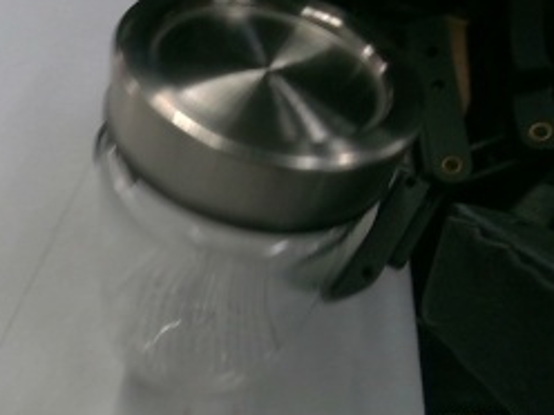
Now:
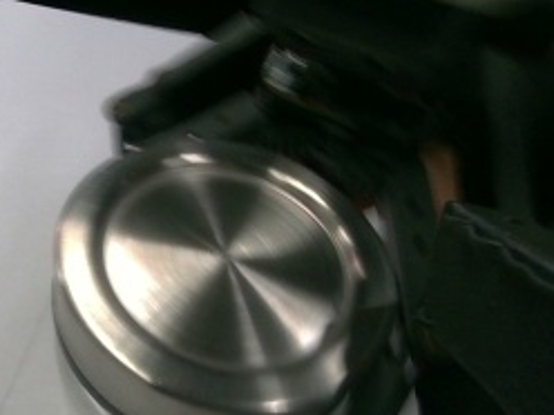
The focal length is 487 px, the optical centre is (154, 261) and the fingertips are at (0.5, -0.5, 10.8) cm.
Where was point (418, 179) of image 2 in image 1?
[438, 27]
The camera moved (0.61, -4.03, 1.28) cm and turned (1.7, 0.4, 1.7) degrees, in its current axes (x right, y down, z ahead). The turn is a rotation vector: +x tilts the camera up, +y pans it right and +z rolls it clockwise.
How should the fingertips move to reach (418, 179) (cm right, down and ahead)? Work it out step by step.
In image 1: (438, 27)
Lens distortion: small
With the camera's turn undone = (438, 27) rotated by (-1.7, -0.4, -1.7) degrees = (423, 37)
Parallax in y = 37 − 179 = -142 px
Pixels from centre = 37 − 261 = -224 px
Depth = (focal length × move down − pixels from centre × move ahead) ÷ parallax = (487 × (-4.03) − (-224) × 1.28) ÷ (-142) = (-1962.61 − (-286.72)) ÷ (-142) = -1675.89 ÷ (-142) = 11.8 cm
Right of the camera = (x − centre x) × depth ÷ focal length = (418 − 154) × 11.8 ÷ 487 = 6.4 cm
Down from the camera = (y − centre y) × depth ÷ focal length = (179 − 261) × 11.8 ÷ 487 = -2.0 cm
From the fingertips = (right, down, depth) − fingertips = (6.4, -2.0, 11.8) − (0.5, -0.5, 10.8) = (5.9, -1.5, 1.0) cm
Between the fingers? no
